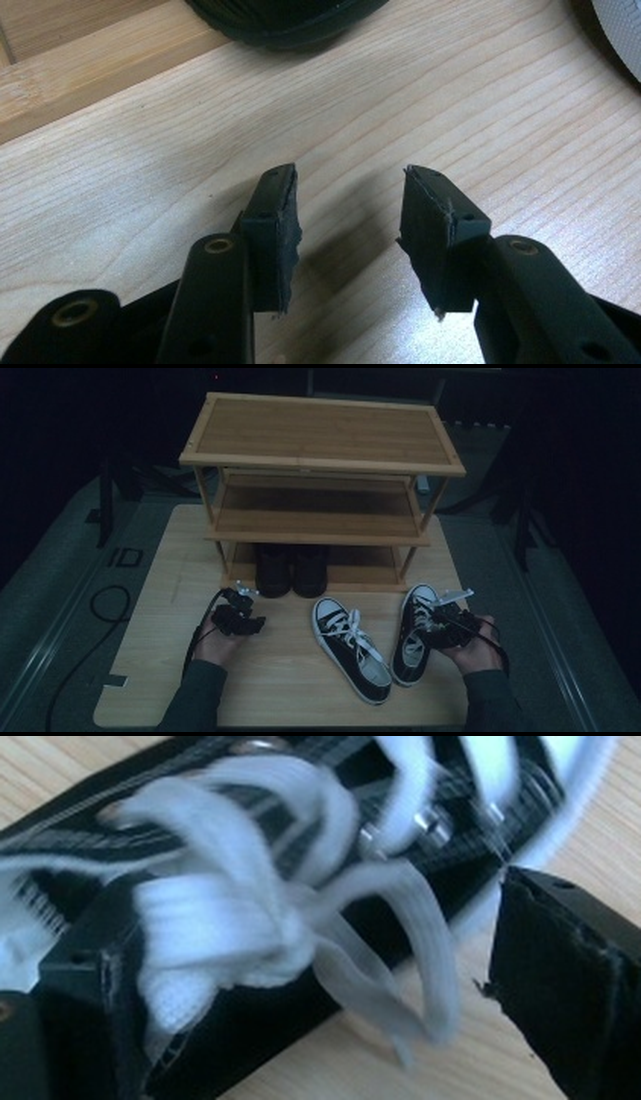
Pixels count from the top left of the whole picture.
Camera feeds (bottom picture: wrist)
The depth of the spot at pixel (436, 1083) is seventeen centimetres.
Looking through the camera, the spot at pixel (288, 1065) is about sixteen centimetres away.
Along the camera's viewing axis, the spot at pixel (306, 796) is eleven centimetres out.
From where the picture was taken, the spot at pixel (377, 1090) is about seventeen centimetres away.
From where the picture was taken, the spot at pixel (204, 951) is about eight centimetres away.
Measured point to point, the spot at pixel (123, 747) and the spot at pixel (436, 1083) are fourteen centimetres apart.
The distance between the lens and the spot at pixel (479, 752) is fourteen centimetres.
